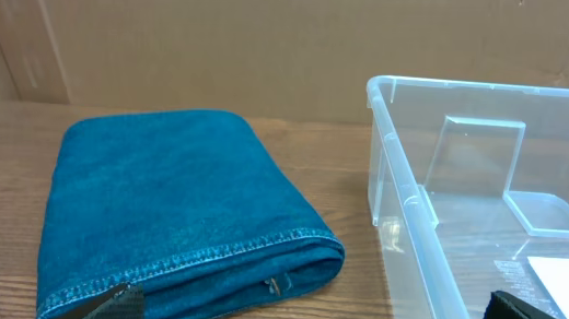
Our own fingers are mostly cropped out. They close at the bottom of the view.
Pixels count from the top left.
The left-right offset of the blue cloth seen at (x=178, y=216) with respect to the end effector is 10.6 cm left.
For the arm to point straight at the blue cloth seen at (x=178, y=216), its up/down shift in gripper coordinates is 7.9 cm down.
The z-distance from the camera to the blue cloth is 28.2 cm.
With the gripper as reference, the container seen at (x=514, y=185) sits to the right.
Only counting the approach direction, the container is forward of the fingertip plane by 31.5 cm.
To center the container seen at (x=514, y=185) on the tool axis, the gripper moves 24.7 cm right and 12.5 cm down.
